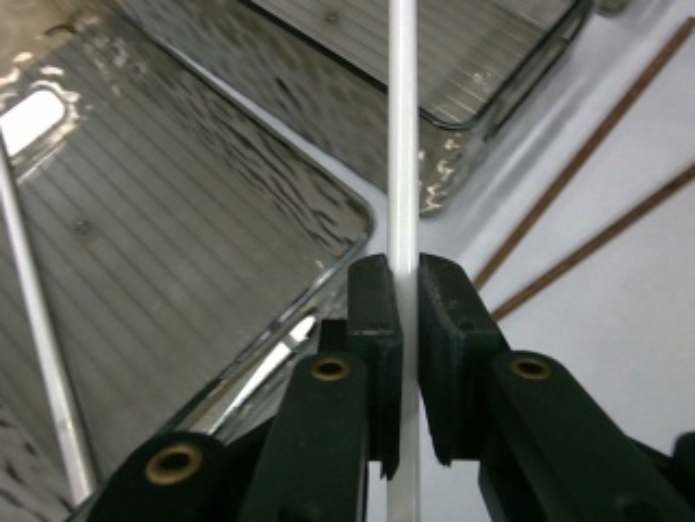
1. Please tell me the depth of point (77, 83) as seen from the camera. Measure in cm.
27.2 cm
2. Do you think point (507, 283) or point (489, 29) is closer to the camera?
point (507, 283)
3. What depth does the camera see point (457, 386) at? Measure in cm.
7.0 cm
